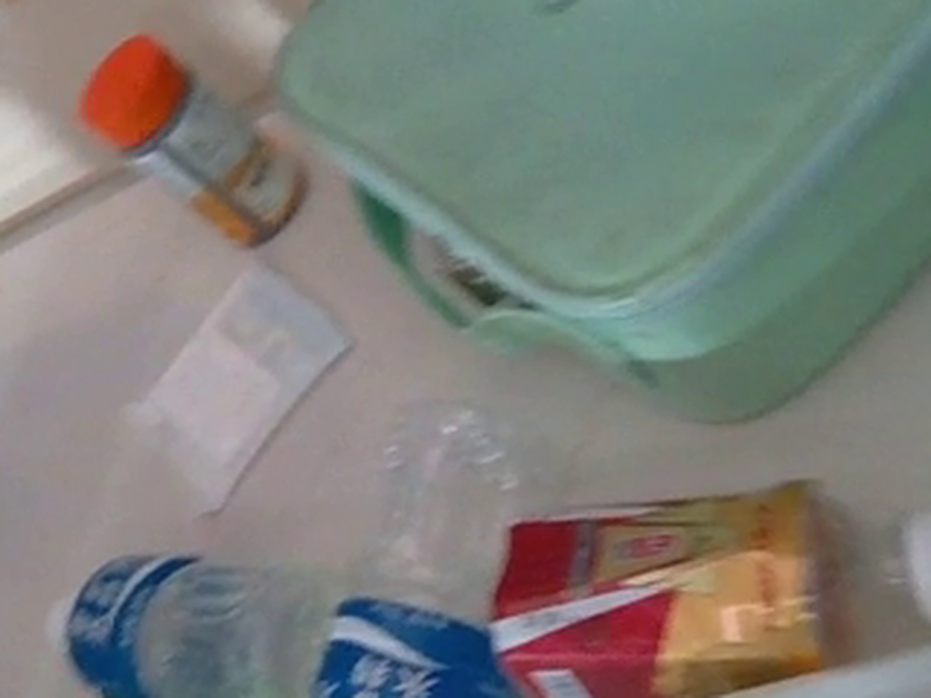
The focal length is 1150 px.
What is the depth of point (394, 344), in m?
0.497
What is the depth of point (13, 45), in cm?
65.3
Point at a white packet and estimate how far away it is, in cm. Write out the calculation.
Pixel: (240, 385)
Endpoints: (169, 464), (303, 295)
Size in pixels = sqrt((303 - 169)^2 + (464 - 295)^2) = 216 px
Real size: about 10.5 cm
Distance = focal length * real size / size in pixels = 1150 * 10.5 / 216 = 55.9 cm
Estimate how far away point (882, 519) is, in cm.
34.2
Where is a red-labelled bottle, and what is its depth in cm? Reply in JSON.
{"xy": [661, 606], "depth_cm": 31.1}
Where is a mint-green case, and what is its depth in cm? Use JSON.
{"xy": [734, 13], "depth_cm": 34.1}
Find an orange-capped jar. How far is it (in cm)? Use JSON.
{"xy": [187, 138], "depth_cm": 52.7}
